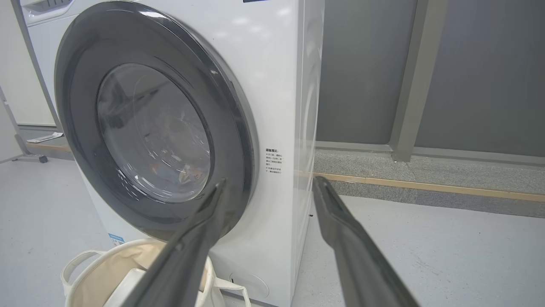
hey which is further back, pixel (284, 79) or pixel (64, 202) pixel (64, 202)
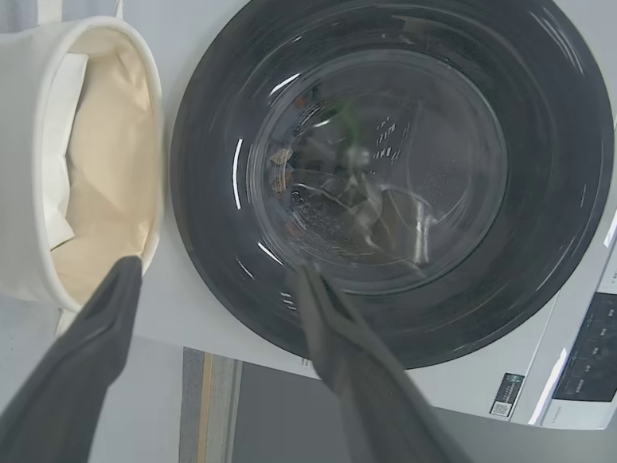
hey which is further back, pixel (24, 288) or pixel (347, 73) pixel (347, 73)
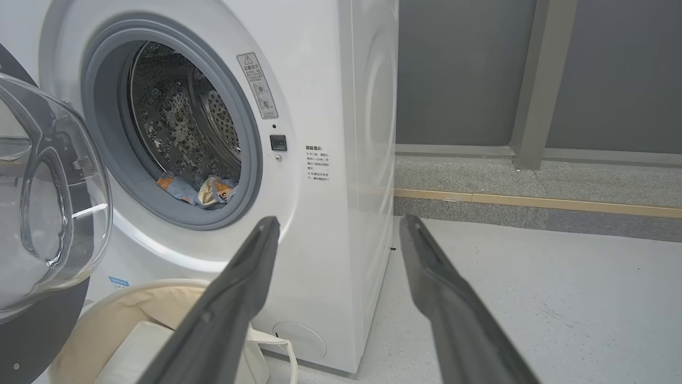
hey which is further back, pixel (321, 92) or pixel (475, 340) pixel (321, 92)
